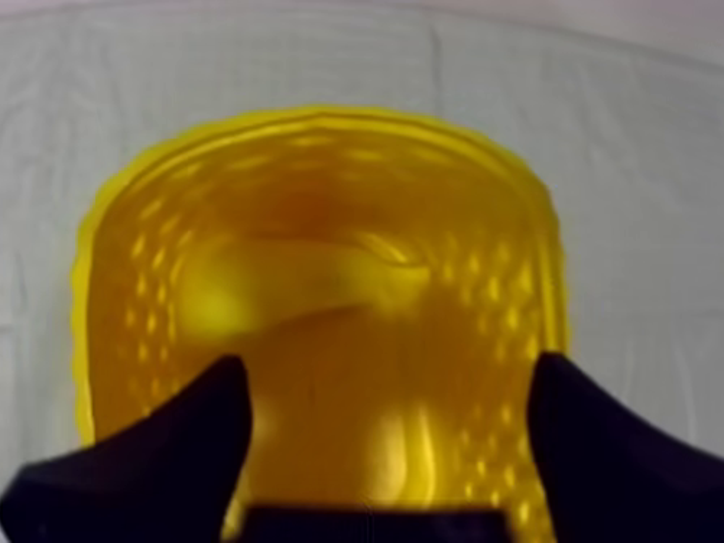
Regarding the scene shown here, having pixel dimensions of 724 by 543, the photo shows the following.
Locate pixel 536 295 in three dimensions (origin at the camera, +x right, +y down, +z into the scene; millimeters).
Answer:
(70, 10, 217)

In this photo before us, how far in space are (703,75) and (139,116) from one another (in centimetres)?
39.2

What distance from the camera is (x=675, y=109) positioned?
34.1cm

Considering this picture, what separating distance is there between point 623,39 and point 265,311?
0.987 ft

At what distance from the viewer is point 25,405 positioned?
263 mm

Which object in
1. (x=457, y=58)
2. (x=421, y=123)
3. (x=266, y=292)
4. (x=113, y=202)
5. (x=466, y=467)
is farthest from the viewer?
(x=457, y=58)

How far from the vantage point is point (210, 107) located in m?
0.296

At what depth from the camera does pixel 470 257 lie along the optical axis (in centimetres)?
25.2

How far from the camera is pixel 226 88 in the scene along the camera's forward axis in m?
0.298

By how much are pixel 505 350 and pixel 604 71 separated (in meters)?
0.221

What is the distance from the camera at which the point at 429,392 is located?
0.280 m

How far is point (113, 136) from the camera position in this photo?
0.287 metres

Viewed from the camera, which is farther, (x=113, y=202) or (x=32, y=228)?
(x=32, y=228)

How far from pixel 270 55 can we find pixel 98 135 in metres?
0.108

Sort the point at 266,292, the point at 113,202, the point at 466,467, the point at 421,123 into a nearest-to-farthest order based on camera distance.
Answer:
the point at 113,202, the point at 421,123, the point at 466,467, the point at 266,292

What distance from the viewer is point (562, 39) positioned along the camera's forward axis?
33.5 centimetres

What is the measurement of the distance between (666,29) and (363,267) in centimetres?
27.4

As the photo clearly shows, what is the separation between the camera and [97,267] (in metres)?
0.179

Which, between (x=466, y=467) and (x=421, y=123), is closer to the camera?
(x=421, y=123)

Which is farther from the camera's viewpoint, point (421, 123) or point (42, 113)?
point (42, 113)

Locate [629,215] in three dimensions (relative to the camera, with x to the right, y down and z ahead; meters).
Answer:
(0.167, -0.035, 0.324)

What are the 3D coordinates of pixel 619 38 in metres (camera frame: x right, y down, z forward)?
(0.177, -0.166, 0.340)

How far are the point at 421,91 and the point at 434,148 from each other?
0.115 metres
